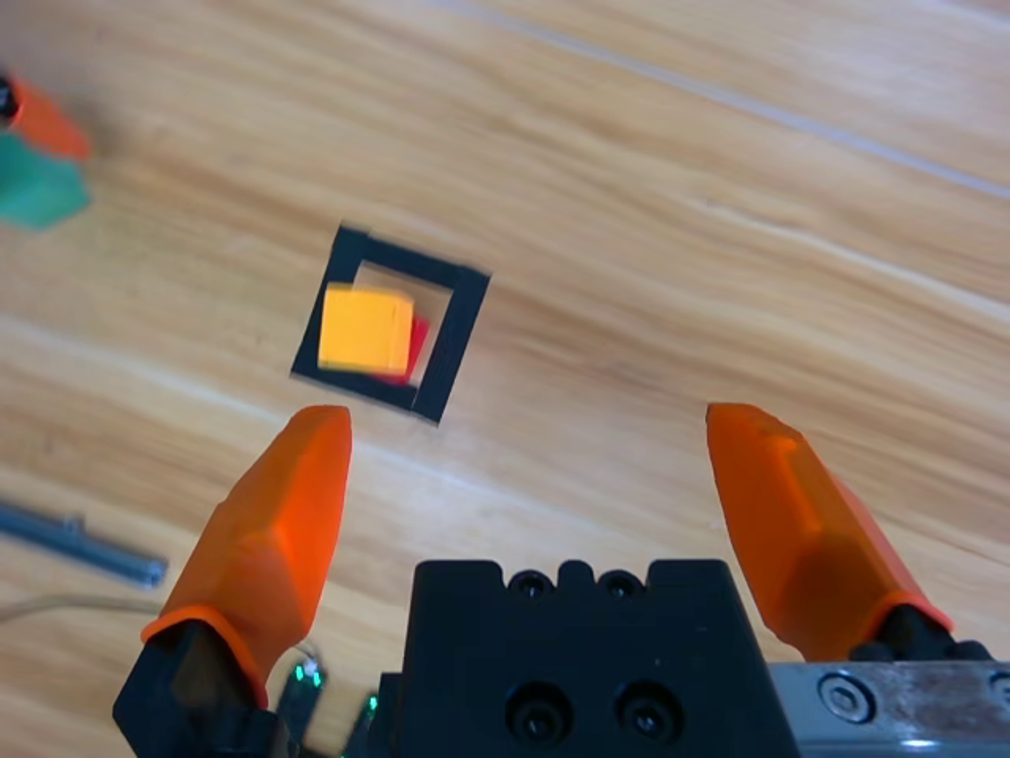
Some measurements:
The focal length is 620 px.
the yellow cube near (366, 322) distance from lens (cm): 31.6
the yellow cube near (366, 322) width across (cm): 4.5
